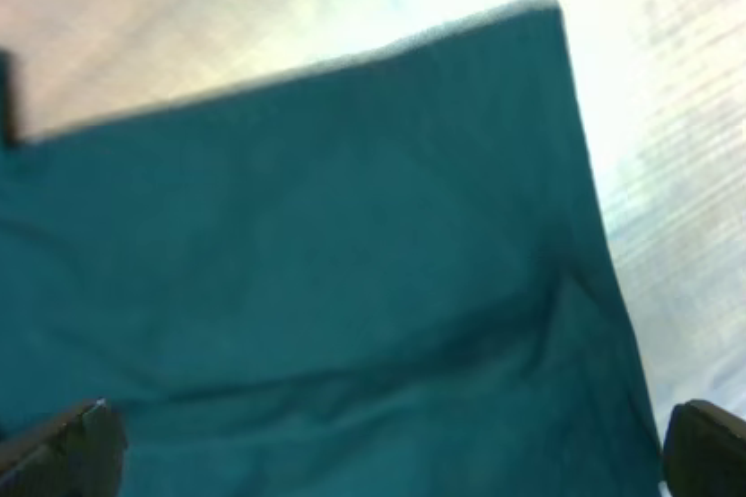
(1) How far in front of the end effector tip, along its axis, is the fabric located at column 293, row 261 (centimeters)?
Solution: Approximately 24.4 centimeters
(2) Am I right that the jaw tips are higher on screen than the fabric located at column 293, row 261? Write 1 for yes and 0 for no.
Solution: 0
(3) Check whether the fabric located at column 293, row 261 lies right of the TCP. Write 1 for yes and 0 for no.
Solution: 0
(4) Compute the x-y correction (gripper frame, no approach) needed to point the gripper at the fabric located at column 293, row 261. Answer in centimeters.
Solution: Left 6.3 centimeters; down 10.3 centimeters
